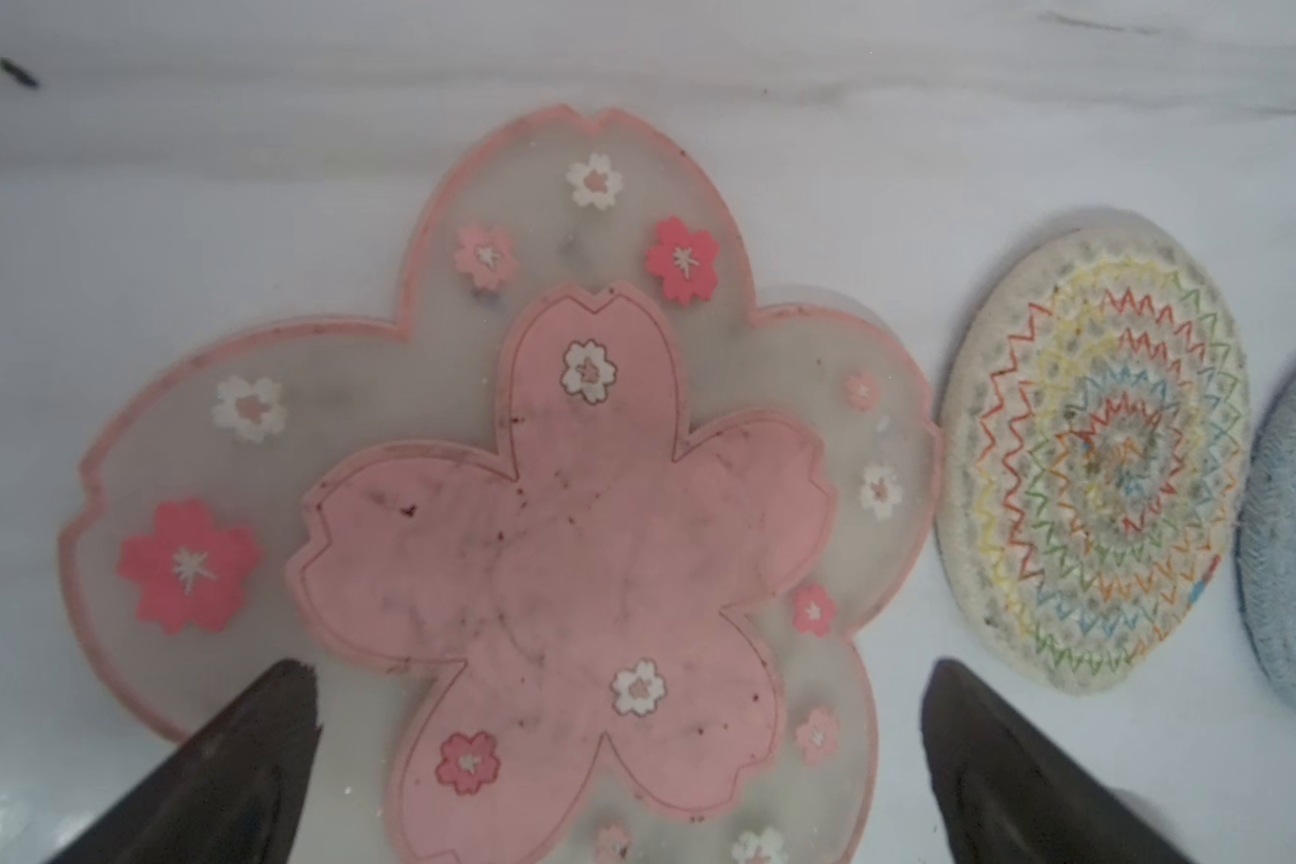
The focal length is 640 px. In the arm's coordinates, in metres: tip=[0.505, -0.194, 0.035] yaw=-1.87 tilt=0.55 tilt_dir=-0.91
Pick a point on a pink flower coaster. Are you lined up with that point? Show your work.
Pink flower coaster: at (555, 554)
Spot straight below the gripper: (572, 638)
Offset right in the image ≈ -0.003 m
Offset up in the image ≈ 0.015 m
Image right, in the arm's axes = (cos(yaw), sin(yaw)) = (cos(-1.87), sin(-1.87)) = (-0.295, -0.956)
Image up, in the arm's axes = (-sin(yaw), cos(yaw)) = (0.956, -0.295)
Move = offset right × image right + offset up × image up = -0.003 × (-0.295, -0.956) + 0.015 × (0.956, -0.295) = (0.015, -0.002) m
Target = tip + move = (0.505, -0.194) + (0.015, -0.002) = (0.520, -0.196) m
Length of the move = √(0.015² + (-0.002)²) = 0.015 m
Lined up (within 0.02 m)? 0.015 < 0.02, so yes
